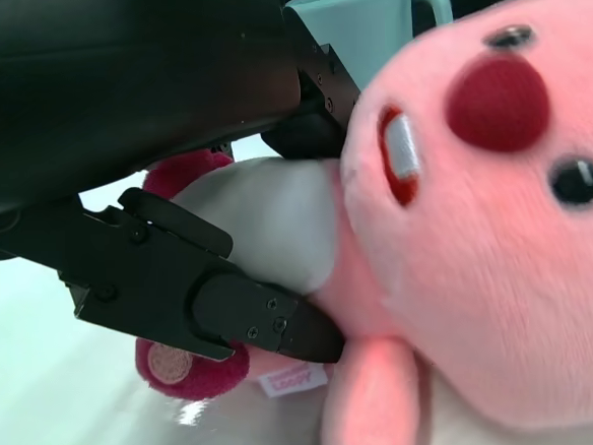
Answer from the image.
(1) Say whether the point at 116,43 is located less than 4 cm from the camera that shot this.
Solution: Nope.
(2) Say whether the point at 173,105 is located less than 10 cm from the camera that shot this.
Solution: Yep.
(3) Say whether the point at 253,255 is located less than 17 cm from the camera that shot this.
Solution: Yep.
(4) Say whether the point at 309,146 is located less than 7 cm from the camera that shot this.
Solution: Nope.
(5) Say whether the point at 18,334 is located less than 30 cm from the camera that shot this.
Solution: Yep.
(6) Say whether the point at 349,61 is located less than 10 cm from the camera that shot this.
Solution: Nope.
